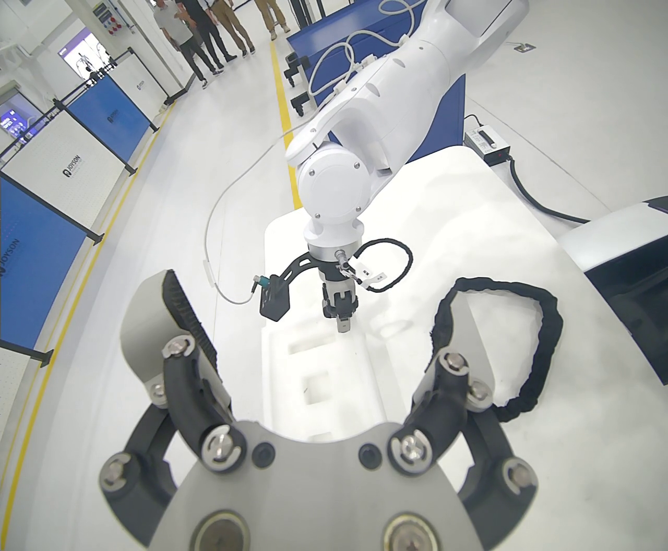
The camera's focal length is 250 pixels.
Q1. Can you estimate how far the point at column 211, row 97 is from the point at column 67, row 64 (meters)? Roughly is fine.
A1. 2.30

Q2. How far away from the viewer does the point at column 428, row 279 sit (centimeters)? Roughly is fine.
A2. 49

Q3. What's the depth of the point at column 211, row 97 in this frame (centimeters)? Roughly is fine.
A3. 390

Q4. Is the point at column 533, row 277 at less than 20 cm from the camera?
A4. No

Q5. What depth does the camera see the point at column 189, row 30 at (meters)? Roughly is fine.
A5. 3.53

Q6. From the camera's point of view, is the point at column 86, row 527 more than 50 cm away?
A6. Yes

